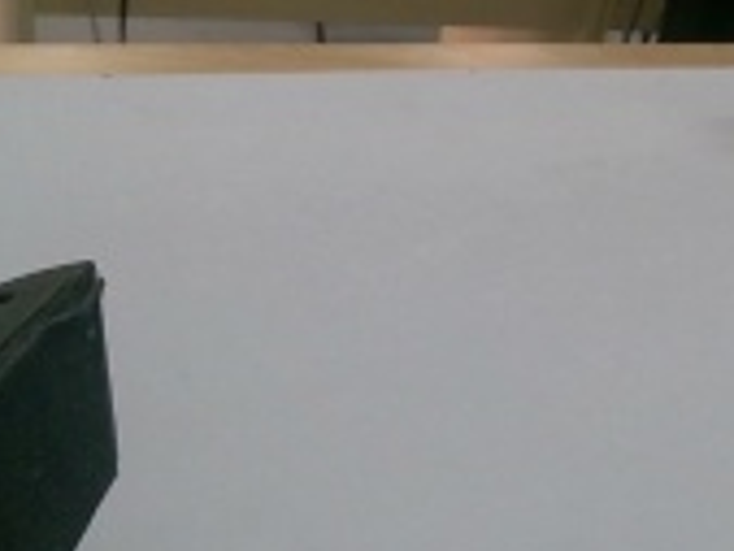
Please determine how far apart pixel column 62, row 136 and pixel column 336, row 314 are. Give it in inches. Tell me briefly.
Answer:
About 5.7 in, straight-line.
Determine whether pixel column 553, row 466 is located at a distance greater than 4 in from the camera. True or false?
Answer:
True.
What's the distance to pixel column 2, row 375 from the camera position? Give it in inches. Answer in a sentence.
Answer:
I'd estimate 3.0 in.
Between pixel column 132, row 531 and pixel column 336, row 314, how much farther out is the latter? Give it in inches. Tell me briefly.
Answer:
3.3 in farther.
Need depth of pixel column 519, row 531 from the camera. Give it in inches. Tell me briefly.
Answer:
Approximately 8.8 in.
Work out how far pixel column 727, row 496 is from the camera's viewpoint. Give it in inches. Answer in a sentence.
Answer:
I'd say 9.6 in.
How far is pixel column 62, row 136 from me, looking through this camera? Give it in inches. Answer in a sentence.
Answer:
That's 14.4 in.
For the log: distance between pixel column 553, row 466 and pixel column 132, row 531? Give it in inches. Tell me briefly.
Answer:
Close to 4.2 in.
